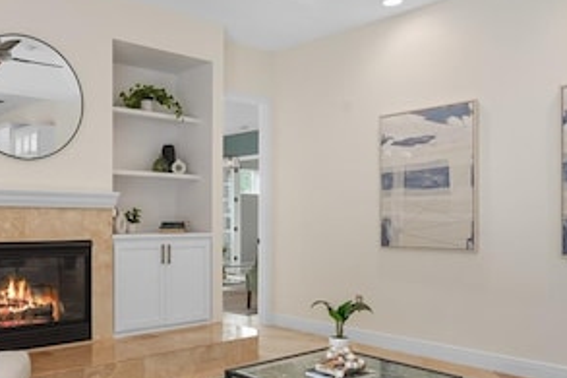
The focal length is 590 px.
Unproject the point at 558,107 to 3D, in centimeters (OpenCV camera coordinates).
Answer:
(182, -53, 414)

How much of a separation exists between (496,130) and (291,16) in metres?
1.86

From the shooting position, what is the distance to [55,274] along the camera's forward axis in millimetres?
4024

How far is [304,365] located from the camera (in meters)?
2.79

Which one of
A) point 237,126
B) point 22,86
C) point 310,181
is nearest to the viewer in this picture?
point 22,86

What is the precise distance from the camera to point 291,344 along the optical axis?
16.6 feet

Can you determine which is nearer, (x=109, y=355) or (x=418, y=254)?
(x=109, y=355)

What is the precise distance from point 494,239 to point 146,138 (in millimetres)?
2960

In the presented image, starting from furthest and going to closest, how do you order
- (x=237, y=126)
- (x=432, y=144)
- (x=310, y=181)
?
1. (x=237, y=126)
2. (x=310, y=181)
3. (x=432, y=144)

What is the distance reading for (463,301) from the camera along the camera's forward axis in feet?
14.8

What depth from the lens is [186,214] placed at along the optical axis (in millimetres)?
5203

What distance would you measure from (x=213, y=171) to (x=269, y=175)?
1.14 m

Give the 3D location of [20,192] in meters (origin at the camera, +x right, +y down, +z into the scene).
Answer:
(-1.73, 0.03, 3.71)

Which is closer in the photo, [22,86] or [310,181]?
[22,86]

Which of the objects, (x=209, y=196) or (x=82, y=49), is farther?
(x=209, y=196)

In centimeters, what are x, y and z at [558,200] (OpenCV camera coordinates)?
(183, 9, 410)

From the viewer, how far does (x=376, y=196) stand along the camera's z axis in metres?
5.10

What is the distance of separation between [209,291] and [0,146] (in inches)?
79.2

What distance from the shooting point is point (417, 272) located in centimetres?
480

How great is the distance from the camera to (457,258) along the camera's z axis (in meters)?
4.58

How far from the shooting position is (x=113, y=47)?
14.7 feet

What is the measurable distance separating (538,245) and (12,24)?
12.7ft

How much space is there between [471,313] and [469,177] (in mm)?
1015
